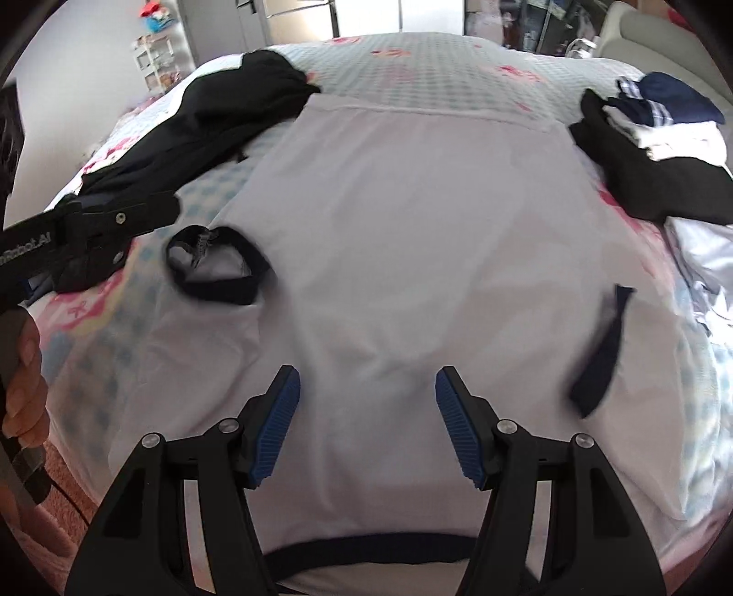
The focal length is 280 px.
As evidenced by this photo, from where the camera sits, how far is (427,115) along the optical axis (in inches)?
11.35

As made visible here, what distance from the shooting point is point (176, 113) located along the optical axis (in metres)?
0.318

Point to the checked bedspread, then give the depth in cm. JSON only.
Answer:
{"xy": [412, 68], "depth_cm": 45.9}

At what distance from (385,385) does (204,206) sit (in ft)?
0.717

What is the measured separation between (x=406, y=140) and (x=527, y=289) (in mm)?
198

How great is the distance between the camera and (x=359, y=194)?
208mm

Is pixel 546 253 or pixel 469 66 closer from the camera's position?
pixel 546 253

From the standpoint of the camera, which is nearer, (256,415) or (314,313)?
(256,415)

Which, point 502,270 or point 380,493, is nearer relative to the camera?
point 380,493

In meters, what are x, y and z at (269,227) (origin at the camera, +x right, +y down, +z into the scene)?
(-0.071, -0.052, 0.196)

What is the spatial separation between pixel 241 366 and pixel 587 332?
19.3 cm

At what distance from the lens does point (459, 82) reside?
0.386 meters

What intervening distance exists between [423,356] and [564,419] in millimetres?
83

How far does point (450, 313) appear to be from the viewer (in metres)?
0.145

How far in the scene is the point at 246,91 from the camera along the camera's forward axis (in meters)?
0.296

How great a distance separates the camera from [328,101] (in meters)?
0.314

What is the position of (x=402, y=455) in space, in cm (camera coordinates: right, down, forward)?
(1.6, 6.9, 11.0)

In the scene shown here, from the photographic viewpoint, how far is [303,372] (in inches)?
5.22
